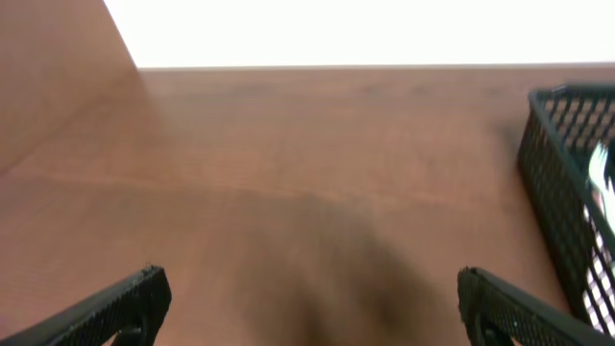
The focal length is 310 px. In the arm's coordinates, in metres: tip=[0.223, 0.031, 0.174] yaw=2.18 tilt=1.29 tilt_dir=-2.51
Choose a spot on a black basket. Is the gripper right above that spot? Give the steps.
Black basket: at (571, 121)
Going straight down, the gripper lands: below the picture
Error right in the picture ≈ 0.285 m
Error up in the picture ≈ 0.248 m
Picture right, in the arm's axes = (cos(yaw), sin(yaw)) = (cos(2.18), sin(2.18)) = (-0.572, 0.820)
Picture up, in the arm's axes = (-sin(yaw), cos(yaw)) = (-0.820, -0.572)
Move = error right × picture right + error up × picture up = 0.285 × (-0.572, 0.820) + 0.248 × (-0.820, -0.572) = (-0.366, 0.092) m
Target = tip + move = (0.223, 0.031) + (-0.366, 0.092) = (-0.143, 0.123) m
Length of the move = √((-0.366)² + 0.092²) = 0.377 m
Lined up (within 0.02 m)? 0.377 ≥ 0.02, so no
